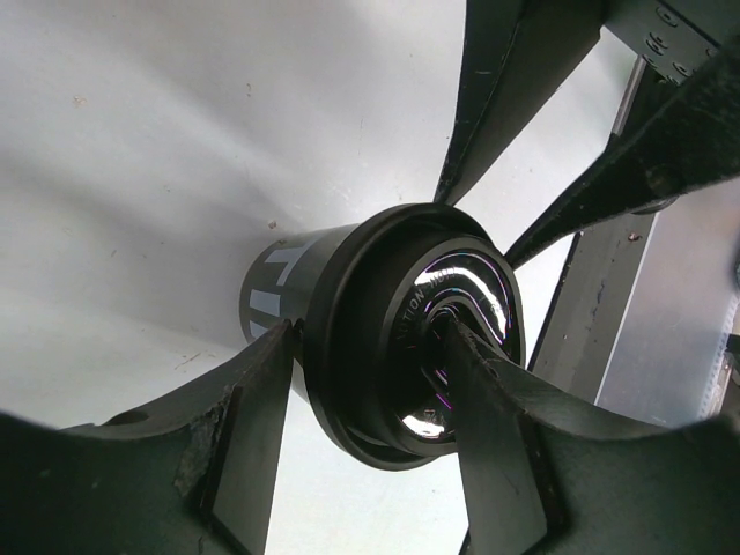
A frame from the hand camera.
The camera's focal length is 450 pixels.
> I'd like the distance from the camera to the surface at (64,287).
The surface at (64,287) lies at roughly 166 millimetres from the camera.
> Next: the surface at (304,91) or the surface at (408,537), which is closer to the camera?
Between the surface at (304,91) and the surface at (408,537), the lens is nearest to the surface at (304,91).
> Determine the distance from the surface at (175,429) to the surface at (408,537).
A string stretched from the surface at (175,429) to the surface at (408,537) would measure 284 millimetres.
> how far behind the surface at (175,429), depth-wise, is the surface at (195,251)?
The front-to-back separation from the surface at (175,429) back to the surface at (195,251) is 126 millimetres.
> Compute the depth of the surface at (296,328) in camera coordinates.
The surface at (296,328) appears at a camera distance of 144 millimetres.
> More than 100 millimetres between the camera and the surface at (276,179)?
Yes.
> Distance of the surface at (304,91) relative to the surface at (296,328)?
A string stretched from the surface at (296,328) to the surface at (304,91) would measure 127 millimetres.
